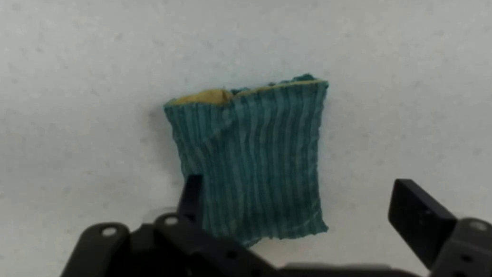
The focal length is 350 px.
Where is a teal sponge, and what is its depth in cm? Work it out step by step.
Position in the image: (245, 130)
Edge pixels: (183, 175), (316, 153)
Apparent span = √((316 - 183)² + (175 - 153)²) = 135 px
Real span ≈ 7.1 cm
Distance from the camera = focal length · real span / apparent span = 350 · 7.1 / 135 = 18.4 cm
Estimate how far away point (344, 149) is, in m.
0.207
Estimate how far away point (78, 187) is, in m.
0.213
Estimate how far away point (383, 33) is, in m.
0.180
